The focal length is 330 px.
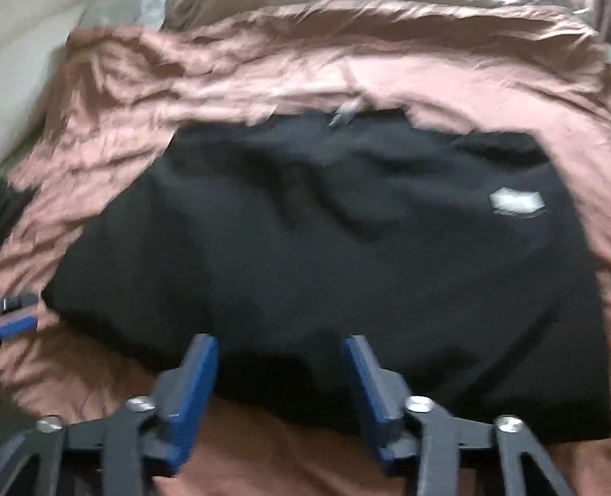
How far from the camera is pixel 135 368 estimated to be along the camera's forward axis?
0.724 feet

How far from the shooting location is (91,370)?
0.221m

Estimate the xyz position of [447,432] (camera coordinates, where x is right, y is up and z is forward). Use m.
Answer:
(0.035, -0.043, 0.063)

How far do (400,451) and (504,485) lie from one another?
2.9 centimetres

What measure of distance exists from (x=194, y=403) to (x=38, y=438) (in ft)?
0.154

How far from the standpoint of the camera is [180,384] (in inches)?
3.23

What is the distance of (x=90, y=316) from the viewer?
202 mm

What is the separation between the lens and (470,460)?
63 mm

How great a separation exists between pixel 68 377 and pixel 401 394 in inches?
11.21

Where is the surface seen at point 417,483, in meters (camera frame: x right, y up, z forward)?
(0.025, -0.048, 0.051)

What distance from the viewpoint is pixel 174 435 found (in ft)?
0.214

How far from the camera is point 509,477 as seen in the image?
49 millimetres

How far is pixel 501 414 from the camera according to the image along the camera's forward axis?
0.430ft

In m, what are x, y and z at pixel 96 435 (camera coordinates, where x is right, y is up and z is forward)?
(-0.052, -0.047, 0.059)

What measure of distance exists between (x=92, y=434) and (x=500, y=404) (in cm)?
17.5

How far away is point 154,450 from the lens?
0.198 feet
